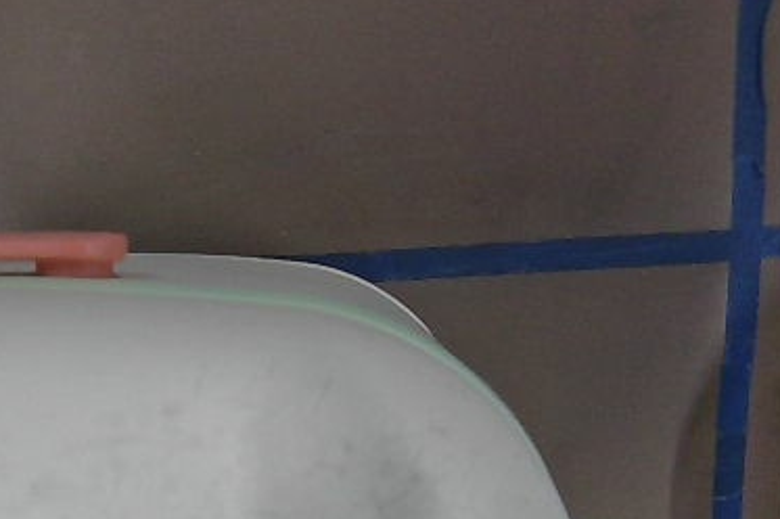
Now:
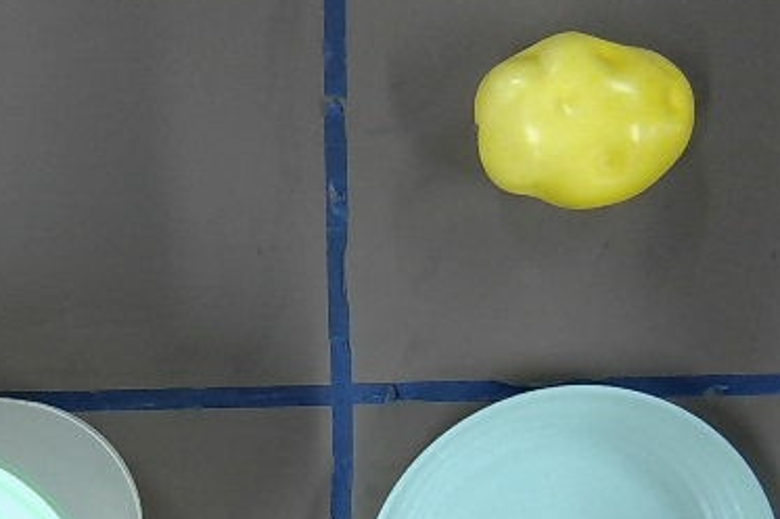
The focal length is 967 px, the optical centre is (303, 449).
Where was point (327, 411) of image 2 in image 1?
[722, 270]
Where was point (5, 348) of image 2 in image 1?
[244, 191]
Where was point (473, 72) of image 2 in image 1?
out of view
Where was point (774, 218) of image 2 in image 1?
out of view
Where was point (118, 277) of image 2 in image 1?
[414, 73]
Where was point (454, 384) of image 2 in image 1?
out of view
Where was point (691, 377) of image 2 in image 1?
out of view
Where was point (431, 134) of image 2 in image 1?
out of view
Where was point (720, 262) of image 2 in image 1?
out of view
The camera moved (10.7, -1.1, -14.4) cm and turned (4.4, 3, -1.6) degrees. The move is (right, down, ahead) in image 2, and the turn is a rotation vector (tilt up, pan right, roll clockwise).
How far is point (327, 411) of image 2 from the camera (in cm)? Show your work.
Same point in image 1: (722, 270)
Lens distortion: small
Without the rotation = (722, 270) rotated by (-4.4, -3, 1.6) degrees = (663, 359)
Disparity in x = 663 - 327 = 336 px
Pixels from centre = 663 - 303 = 360 px
Depth = (focal length * move right - pixels from centre * move ahead) / disparity = (967 * 10.7 - 360 * (-14.4)) / 336 = (10346.9 - (-5184)) / 336 = 15530.9 / 336 = 46.2 cm
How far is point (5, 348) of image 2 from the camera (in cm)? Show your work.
Same point in image 1: (244, 191)
Lens distortion: small
Without the rotation = (244, 191) rotated by (-4.4, -3, 1.6) degrees = (201, 266)
Disparity in x = 201 - 5 = 196 px
Pixels from centre = 201 - 303 = -102 px
Depth = (focal length * move right - pixels from centre * move ahead) / disparity = (967 * 10.7 - (-102) * (-14.4)) / 196 = (10346.9 - 1468.8) / 196 = 8878.1 / 196 = 45.3 cm
